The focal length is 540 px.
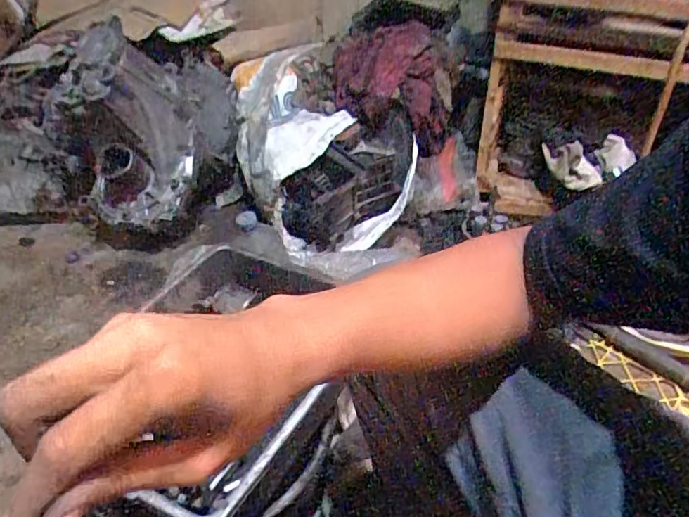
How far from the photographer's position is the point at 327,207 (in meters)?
1.186

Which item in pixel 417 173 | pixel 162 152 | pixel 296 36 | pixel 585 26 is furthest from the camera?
pixel 296 36

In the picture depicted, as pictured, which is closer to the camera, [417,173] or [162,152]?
[162,152]

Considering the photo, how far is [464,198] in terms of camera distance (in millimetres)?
1377

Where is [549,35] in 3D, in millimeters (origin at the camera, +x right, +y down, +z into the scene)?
(400, -434, 1048)

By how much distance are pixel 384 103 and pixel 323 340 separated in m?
1.032

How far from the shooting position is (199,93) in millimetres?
1271

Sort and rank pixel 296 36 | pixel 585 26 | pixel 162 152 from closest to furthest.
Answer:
1. pixel 585 26
2. pixel 162 152
3. pixel 296 36

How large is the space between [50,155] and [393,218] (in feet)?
2.543

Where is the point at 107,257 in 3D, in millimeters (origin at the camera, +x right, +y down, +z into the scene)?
(-541, -2, 1228)

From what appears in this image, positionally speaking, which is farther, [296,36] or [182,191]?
[296,36]

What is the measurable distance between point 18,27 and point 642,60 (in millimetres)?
1317

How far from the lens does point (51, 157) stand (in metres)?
1.188

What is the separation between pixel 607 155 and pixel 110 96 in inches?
40.36

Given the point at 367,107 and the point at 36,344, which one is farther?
the point at 367,107

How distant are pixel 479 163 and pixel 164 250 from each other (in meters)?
0.813

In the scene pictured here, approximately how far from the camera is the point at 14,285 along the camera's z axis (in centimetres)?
119.9

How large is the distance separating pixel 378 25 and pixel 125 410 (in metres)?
1.335

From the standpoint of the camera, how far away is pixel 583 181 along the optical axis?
1171mm

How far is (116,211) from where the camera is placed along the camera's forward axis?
3.828 ft

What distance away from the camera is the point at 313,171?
3.850 feet

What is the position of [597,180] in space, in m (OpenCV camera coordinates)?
(0.552, -0.170, 1.170)

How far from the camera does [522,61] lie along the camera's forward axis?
117.1cm
